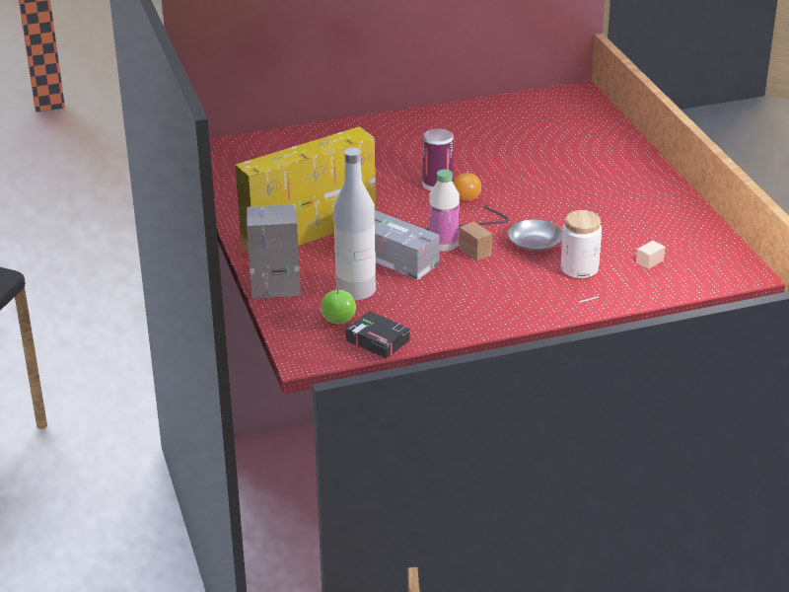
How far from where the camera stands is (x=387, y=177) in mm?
3437

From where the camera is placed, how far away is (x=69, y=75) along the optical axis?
583.4 cm

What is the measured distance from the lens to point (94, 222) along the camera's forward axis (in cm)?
496.5

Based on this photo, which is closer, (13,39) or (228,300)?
(228,300)

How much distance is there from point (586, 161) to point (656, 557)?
0.95m

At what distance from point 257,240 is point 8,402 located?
149.7 cm

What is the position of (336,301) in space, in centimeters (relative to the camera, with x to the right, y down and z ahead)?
(-10.7, 1.0, 294.0)

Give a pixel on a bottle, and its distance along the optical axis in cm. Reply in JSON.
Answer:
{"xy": [445, 211], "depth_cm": 313.5}

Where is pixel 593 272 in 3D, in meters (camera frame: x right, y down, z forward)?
(0.386, -0.045, 3.093)

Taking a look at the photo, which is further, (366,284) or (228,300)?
(228,300)

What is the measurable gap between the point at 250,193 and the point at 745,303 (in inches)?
38.48

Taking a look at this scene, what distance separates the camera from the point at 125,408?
4.18 m

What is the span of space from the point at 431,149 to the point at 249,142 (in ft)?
1.57

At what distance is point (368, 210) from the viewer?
294.9cm

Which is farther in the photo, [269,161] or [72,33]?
[72,33]

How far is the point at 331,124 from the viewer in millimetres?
3641

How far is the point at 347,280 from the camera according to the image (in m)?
3.02

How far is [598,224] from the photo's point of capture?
3043 millimetres
